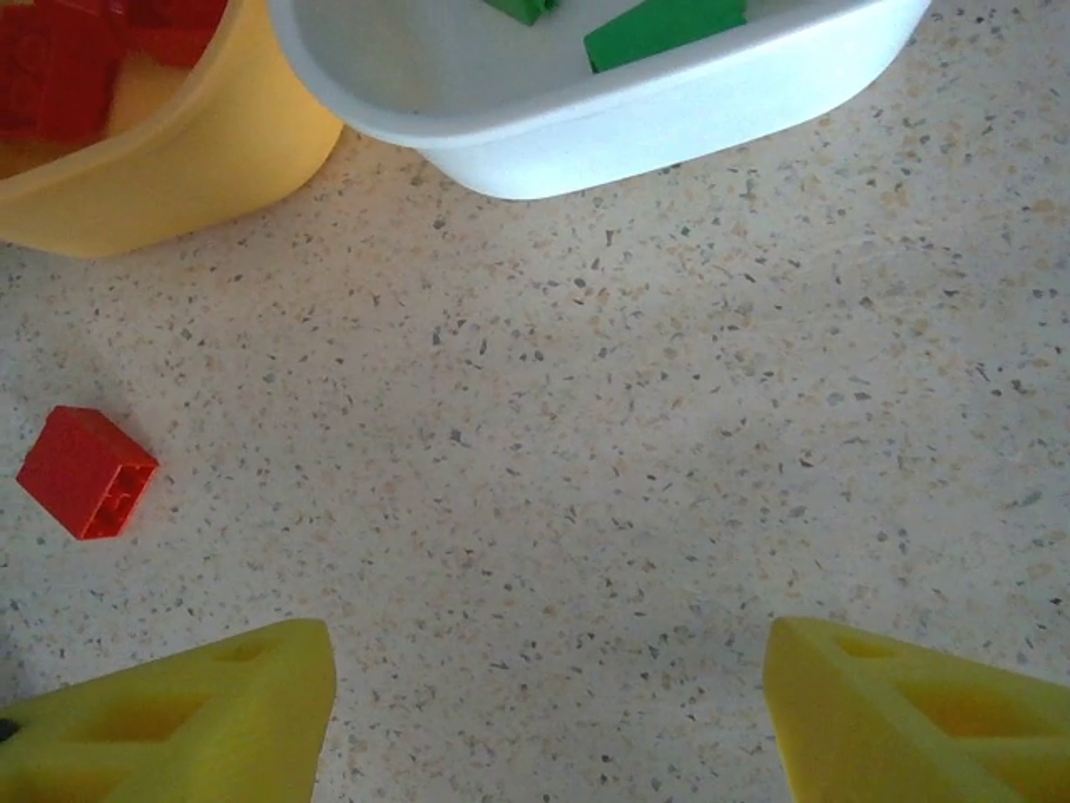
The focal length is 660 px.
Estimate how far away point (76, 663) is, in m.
0.233
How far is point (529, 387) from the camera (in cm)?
19.5
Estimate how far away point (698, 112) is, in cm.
14.6
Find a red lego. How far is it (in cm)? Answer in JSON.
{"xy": [86, 470], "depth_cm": 22.0}
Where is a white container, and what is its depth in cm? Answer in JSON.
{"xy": [636, 117], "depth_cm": 14.1}
